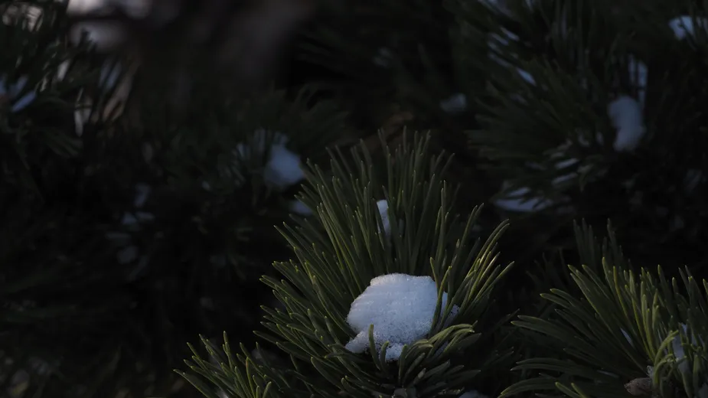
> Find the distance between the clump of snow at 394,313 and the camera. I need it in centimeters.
Roughly 47.0 cm
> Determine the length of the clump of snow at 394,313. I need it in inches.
Roughly 1.6 in
